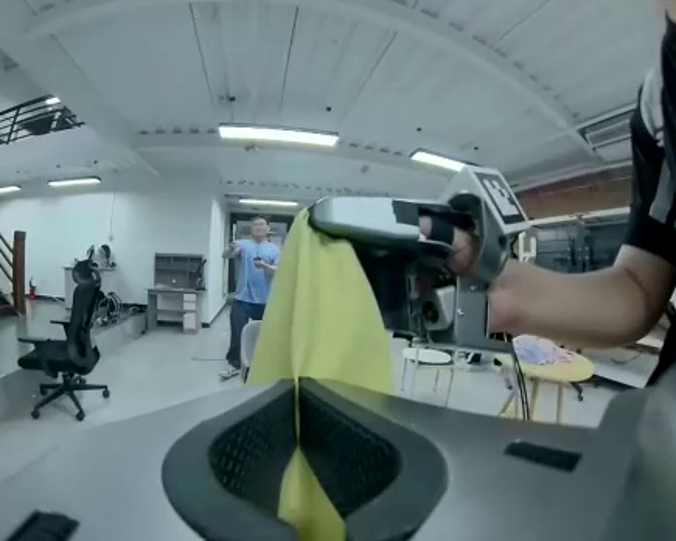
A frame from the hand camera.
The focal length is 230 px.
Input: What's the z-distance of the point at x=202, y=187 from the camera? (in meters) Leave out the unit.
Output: 3.574
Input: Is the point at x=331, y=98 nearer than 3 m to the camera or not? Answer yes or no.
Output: yes
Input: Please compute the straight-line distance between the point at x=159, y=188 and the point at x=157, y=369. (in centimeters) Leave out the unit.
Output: 314.2
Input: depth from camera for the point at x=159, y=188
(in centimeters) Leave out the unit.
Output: 327.2
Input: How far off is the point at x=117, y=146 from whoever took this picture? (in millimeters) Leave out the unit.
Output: 1887
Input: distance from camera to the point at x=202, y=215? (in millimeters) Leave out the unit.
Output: 3575
